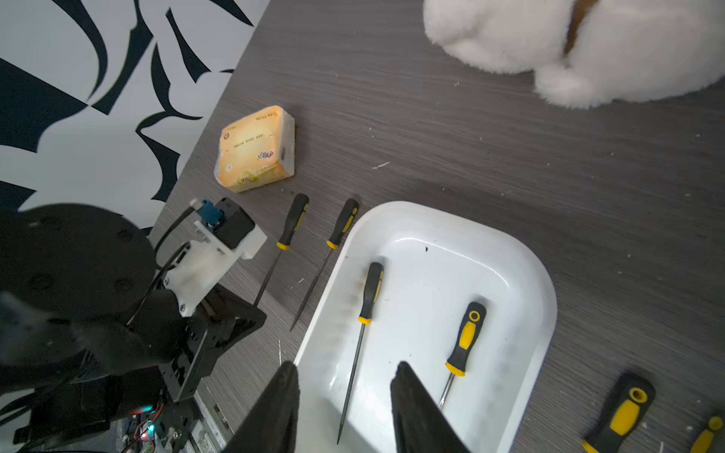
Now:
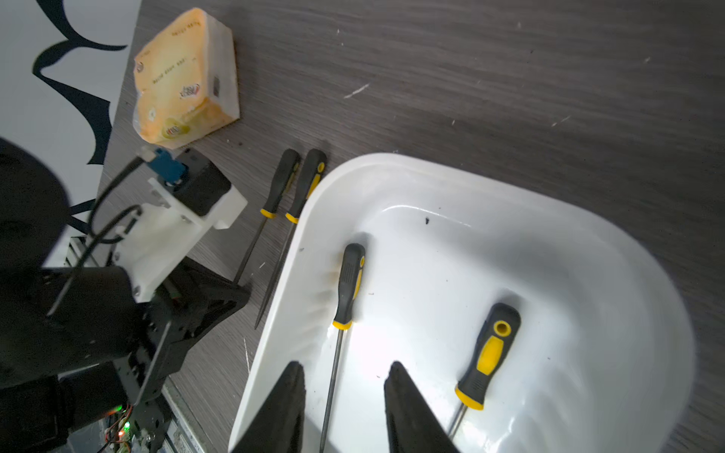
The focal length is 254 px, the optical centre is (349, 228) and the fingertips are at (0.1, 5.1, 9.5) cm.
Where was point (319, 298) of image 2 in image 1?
[349, 301]
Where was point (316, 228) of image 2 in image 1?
[354, 250]
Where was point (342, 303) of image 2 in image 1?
[366, 303]
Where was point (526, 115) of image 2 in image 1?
[486, 188]
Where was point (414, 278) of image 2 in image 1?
[417, 287]
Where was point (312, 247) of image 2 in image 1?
[352, 259]
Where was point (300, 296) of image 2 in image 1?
[338, 297]
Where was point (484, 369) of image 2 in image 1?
[464, 345]
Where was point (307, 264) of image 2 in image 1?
[347, 270]
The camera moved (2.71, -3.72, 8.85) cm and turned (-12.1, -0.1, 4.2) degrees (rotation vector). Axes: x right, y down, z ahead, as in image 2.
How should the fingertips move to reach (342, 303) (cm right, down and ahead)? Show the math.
Same point in image 1: (366, 303)
Lens distortion: small
Corrected for the turn = (366, 303) rotated by (12.1, 0.1, -4.2) degrees = (369, 246)
Parallax in y = 246 - 303 = -57 px
Pixels from centre = 246 - 228 = 18 px
Depth = (focal length * move down - pixels from centre * move ahead) / parallax = (254 * (-3.72) - 18 * 8.85) / (-57) = (-944.88 - 159.3) / (-57) = -1104.18 / (-57) = 19.4 cm
Right of the camera ≈ -0.5 cm
Down from the camera ≈ 5.4 cm
From the fingertips = (right, down, depth) - fingertips = (-0.5, 5.4, 19.4) - (0.1, 5.1, 9.5) = (-0.6, 0.3, 9.9) cm
Between the fingers? no
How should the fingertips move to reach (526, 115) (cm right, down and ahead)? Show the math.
Same point in image 1: (486, 188)
Lens distortion: small
Corrected for the turn = (486, 188) rotated by (12.1, 0.1, -4.2) degrees = (490, 119)
Parallax in x = 490 - 526 = -36 px
Pixels from centre = 490 - 349 = 141 px
Depth = (focal length * move right - pixels from centre * move ahead) / parallax = (254 * 2.71 - 141 * 8.85) / (-36) = (688.34 - 1247.85) / (-36) = -559.51 / (-36) = 15.5 cm
Right of the camera ≈ 10.8 cm
Down from the camera ≈ -6.5 cm
From the fingertips = (right, down, depth) - fingertips = (10.8, -6.5, 15.5) - (0.1, 5.1, 9.5) = (10.7, -11.6, 6.0) cm
Between the fingers? no
